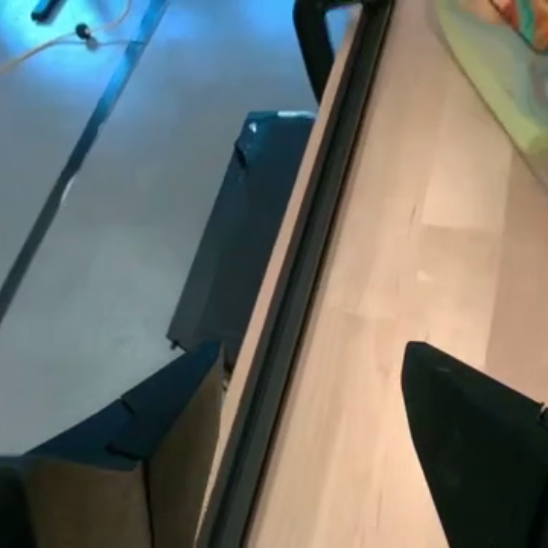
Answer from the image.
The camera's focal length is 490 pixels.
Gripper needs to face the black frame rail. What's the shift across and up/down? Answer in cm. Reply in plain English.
The move is 3.1 centimetres left and 13.9 centimetres down.

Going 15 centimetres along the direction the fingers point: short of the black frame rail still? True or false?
False

